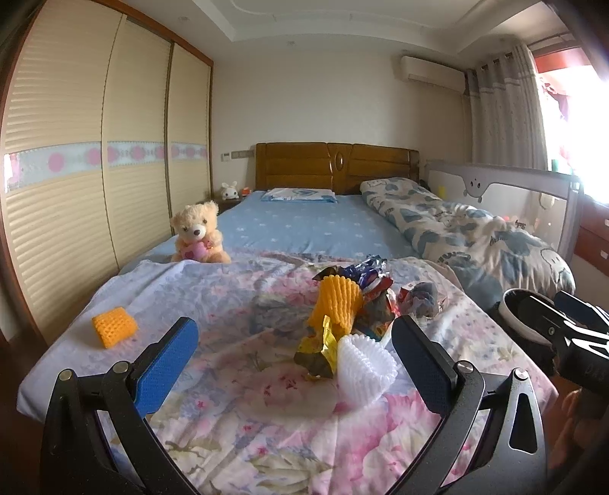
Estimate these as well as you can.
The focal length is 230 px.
distance the floral sheet @ (236, 419) to pixel (142, 151)	1.9 m
pixel (257, 354) camera distance	0.3 m
3D dist pixel (207, 92) to pixel (302, 256)	2.6 m
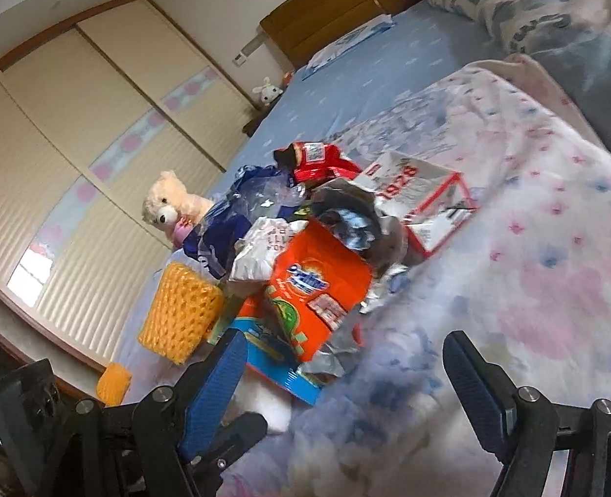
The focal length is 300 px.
distance the red-and-white cardboard carton @ (427, 209) to the cream teddy bear @ (168, 205)	0.6 m
the cream teddy bear @ (168, 205) camera distance	0.6 m
3D dist pixel (329, 7) to pixel (273, 241)	2.2 m
